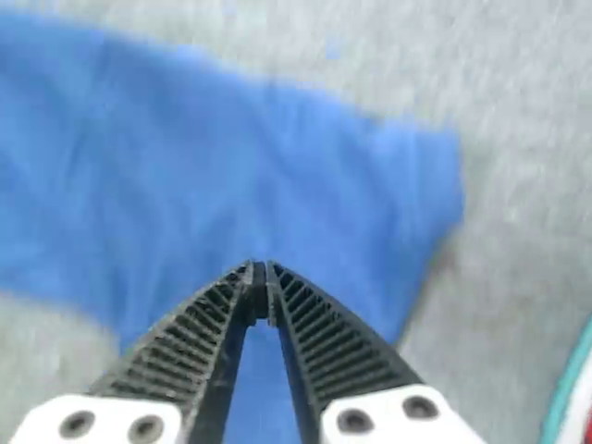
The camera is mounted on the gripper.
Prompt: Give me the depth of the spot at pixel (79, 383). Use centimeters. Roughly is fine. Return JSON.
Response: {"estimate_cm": 22}

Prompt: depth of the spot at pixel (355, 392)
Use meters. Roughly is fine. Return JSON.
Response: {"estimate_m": 0.08}

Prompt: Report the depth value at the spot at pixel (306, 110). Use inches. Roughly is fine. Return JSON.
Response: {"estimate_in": 9}

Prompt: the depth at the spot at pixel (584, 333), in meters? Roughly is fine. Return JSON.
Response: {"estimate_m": 0.21}

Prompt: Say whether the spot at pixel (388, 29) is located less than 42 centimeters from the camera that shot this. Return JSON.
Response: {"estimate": true}

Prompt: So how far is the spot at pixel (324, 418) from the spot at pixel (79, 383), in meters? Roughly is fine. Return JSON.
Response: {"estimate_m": 0.20}

